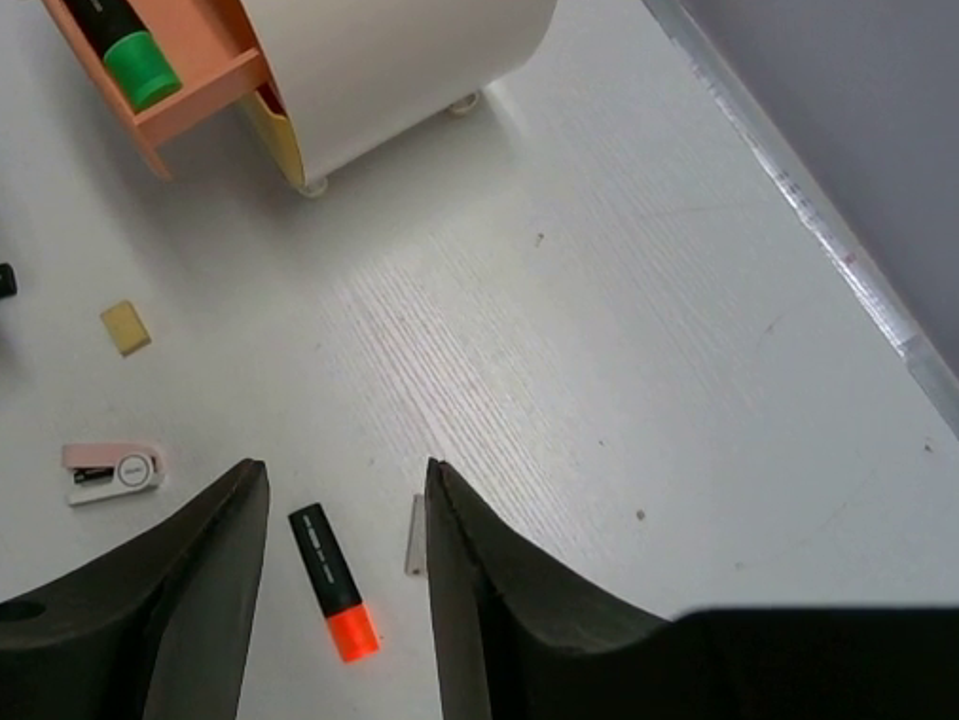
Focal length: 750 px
In the approach direction, what's the distance between the fingertips and the green-capped marker @ x=108, y=18 in cm?
Answer:
approx. 28.3 cm
left or right of the jaws: the green-capped marker @ x=108, y=18
Answer:
left
